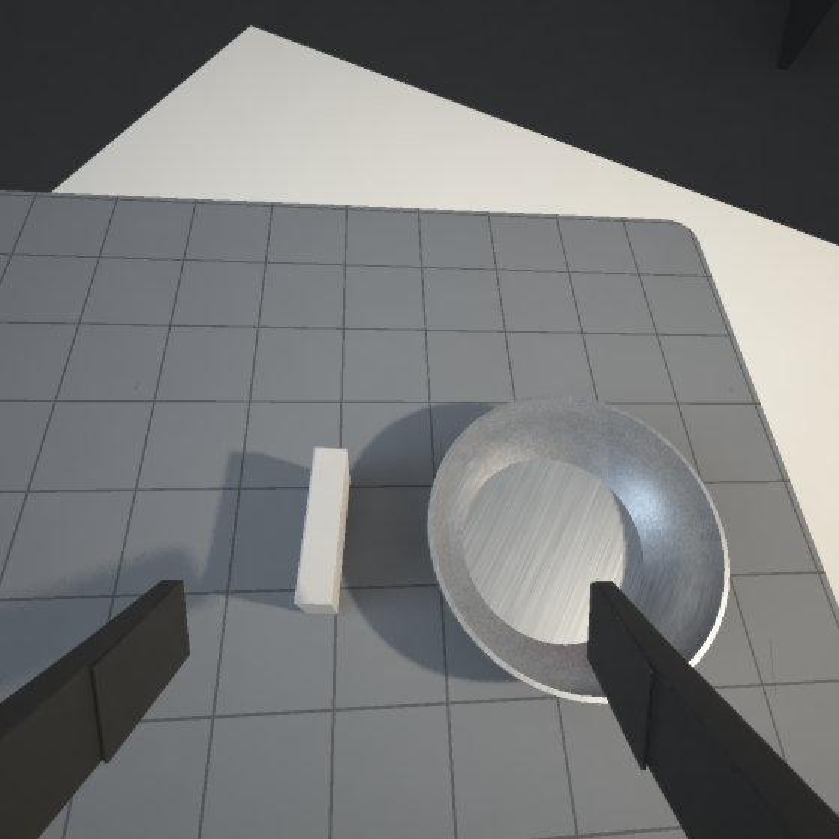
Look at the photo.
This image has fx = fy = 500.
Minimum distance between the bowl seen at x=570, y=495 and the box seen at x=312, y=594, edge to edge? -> about 3.3 centimetres
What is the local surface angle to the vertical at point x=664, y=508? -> about 37°
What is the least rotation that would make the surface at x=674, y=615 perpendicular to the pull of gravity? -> about 55°
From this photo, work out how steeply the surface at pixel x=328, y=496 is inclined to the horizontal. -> about 0°
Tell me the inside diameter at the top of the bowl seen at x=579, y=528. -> about 11.3 centimetres
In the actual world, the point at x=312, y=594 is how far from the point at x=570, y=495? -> about 12.3 centimetres
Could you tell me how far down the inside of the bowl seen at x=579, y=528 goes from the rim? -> about 3.0 centimetres
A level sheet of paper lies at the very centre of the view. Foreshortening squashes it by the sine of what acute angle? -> about 64°
